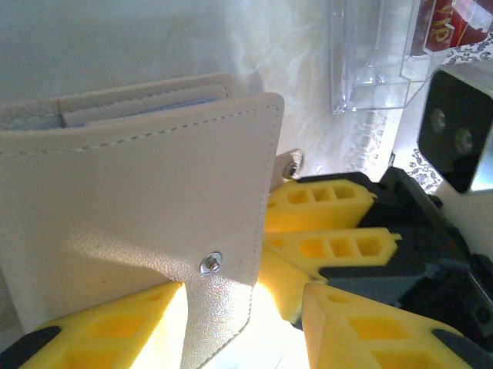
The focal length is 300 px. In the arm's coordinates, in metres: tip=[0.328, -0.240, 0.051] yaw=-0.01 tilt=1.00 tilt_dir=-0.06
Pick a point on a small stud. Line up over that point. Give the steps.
Small stud: at (209, 263)
Going straight down, the gripper lands at: (211, 280)
Offset right in the image ≈ 0.000 m
Offset up in the image ≈ 0.007 m
Image right, in the arm's axes = (cos(yaw), sin(yaw)) = (cos(-0.01), sin(-0.01)) = (1.000, -0.010)
Image up, in the arm's axes = (-sin(yaw), cos(yaw)) = (0.010, 1.000)
Move = offset right × image right + offset up × image up = 0.000 × (1.000, -0.010) + 0.007 × (0.010, 1.000) = (0.000, 0.007) m
New position = tip + move = (0.328, -0.240) + (0.000, 0.007) = (0.328, -0.233) m
Length of the move = √(0.000² + 0.007²) = 0.007 m
Lined up to begin with (within 0.02 m)? 0.007 < 0.02, so yes
